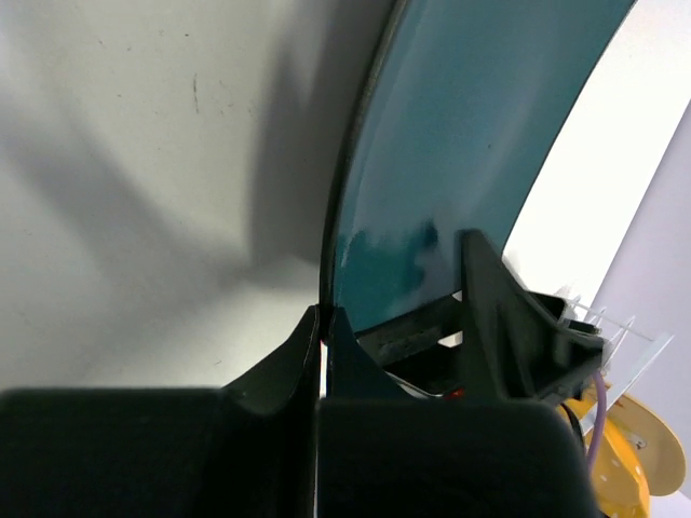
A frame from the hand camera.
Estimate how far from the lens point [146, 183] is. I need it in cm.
12.6 centimeters.
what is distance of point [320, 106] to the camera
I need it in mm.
149 millimeters.
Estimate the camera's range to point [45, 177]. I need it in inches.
4.3 inches.
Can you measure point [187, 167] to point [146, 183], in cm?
1.3 centimeters.
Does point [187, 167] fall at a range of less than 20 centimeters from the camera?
Yes.
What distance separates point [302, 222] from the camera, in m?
0.175 meters.
